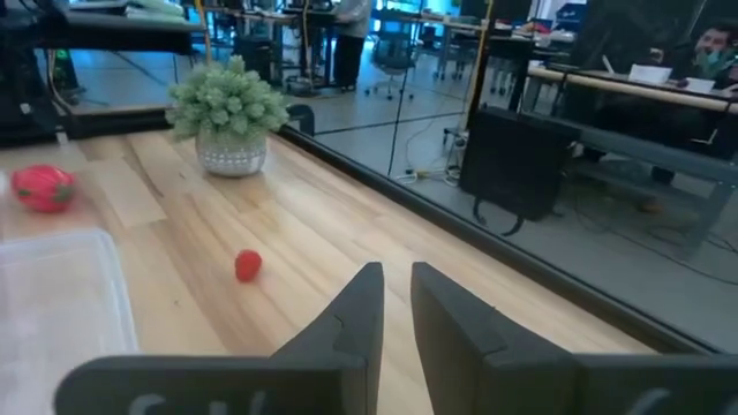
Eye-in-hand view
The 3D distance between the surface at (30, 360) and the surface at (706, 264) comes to 2876mm.
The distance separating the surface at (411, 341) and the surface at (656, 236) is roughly 2692mm.
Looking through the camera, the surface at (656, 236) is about 2311mm away.
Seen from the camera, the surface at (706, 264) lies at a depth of 2120mm.
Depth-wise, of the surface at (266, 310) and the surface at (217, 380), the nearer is the surface at (217, 380).
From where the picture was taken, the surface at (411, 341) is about 292mm away.
